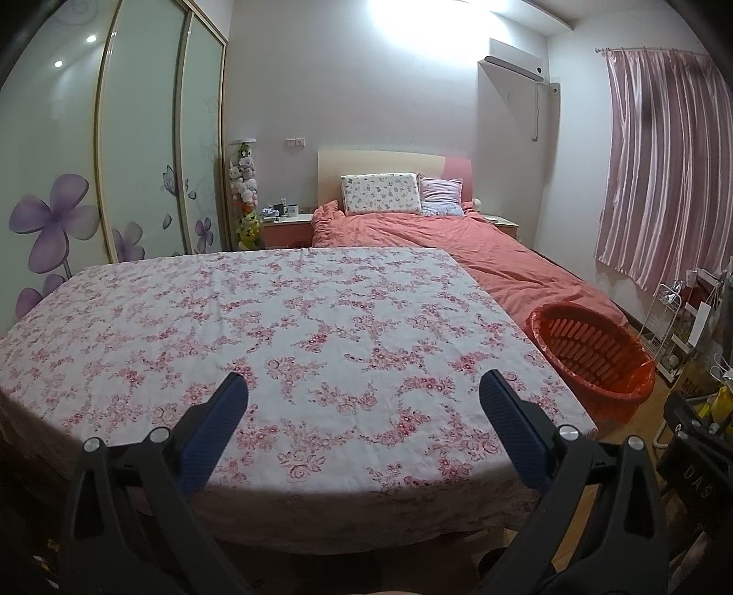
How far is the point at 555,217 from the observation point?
2574mm

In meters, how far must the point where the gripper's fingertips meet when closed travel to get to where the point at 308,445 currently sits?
0.141

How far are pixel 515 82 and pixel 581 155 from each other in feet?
3.491

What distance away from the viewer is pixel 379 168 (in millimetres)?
2280

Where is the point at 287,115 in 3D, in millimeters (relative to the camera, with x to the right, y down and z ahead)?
(-676, -1595, 2009)

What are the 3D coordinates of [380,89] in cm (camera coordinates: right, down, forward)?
(13.5, -187.8, 202.1)

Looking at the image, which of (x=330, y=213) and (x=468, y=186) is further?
(x=468, y=186)

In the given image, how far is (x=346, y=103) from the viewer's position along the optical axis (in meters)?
2.042

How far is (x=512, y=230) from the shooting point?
2.456 m

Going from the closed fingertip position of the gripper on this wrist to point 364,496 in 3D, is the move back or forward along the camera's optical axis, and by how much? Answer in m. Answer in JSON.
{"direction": "forward", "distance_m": 0.052}

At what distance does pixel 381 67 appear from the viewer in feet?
6.278

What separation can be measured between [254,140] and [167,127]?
93.1cm

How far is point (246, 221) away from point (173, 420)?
2275mm

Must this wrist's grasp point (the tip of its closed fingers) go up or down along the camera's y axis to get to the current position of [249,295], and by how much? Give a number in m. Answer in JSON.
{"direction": "up", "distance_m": 0.039}

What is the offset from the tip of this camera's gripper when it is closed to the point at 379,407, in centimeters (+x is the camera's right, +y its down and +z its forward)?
(1.4, 7.3, 13.5)

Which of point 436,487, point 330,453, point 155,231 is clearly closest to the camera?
point 436,487

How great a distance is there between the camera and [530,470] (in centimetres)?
6.4

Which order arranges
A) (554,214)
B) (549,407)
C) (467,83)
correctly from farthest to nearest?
(554,214)
(467,83)
(549,407)

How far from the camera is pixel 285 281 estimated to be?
0.509 meters

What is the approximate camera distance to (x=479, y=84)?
2.065 metres

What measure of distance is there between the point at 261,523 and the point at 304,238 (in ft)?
7.080

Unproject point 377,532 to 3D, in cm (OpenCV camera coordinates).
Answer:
(1.1, 21.3, 19.0)

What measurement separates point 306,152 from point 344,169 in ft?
1.238

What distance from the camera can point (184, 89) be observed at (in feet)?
3.679

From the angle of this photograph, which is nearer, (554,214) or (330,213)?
(330,213)

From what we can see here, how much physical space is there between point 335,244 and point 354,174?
41.48 inches

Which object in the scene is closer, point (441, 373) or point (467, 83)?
point (441, 373)
